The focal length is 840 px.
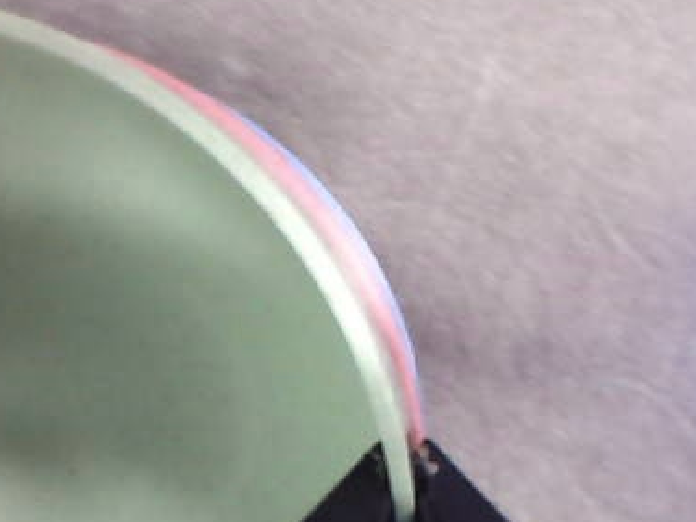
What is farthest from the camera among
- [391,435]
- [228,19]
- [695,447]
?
[228,19]

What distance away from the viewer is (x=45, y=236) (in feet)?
0.518

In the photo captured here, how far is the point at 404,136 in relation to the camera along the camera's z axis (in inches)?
9.84

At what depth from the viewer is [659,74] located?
242 millimetres

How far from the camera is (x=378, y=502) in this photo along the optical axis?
0.349ft

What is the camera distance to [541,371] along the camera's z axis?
23.8 centimetres

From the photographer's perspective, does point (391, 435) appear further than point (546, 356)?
No

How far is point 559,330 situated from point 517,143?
5.6 centimetres

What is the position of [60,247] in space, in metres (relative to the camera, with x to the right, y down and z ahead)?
(-0.052, -0.002, 0.159)

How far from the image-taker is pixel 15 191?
153 millimetres

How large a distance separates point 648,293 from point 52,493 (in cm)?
16.3

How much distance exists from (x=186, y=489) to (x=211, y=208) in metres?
0.056

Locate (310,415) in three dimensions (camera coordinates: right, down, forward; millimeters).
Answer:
(-7, 28, 149)

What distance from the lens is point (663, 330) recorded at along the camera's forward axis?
0.768 feet

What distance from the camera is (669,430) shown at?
0.757 feet

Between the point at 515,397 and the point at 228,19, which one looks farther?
the point at 228,19

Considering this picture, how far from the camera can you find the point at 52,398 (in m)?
0.167

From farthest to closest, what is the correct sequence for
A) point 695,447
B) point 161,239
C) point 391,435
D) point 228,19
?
point 228,19
point 695,447
point 161,239
point 391,435

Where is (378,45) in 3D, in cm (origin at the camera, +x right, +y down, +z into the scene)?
(0.9, -6.4, 25.4)

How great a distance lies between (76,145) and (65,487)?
0.068 metres

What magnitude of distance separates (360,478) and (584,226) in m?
0.149
